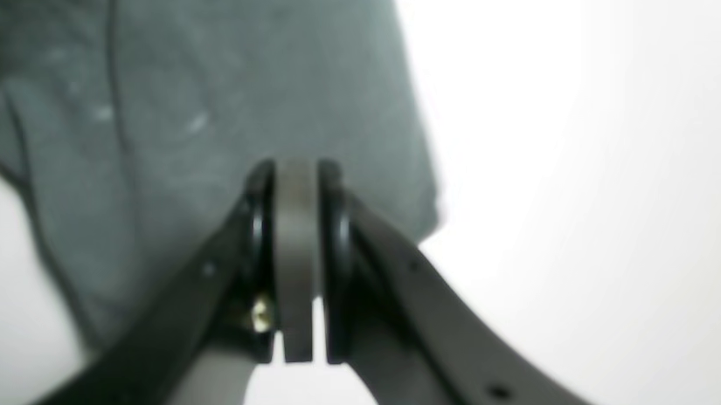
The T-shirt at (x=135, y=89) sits 18.7 cm from the camera.
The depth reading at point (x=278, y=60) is 20.2 cm.
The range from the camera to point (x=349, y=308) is 9.5 cm.
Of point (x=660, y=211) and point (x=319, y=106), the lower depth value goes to point (x=319, y=106).
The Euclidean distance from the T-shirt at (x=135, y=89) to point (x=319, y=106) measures 7.6 cm.
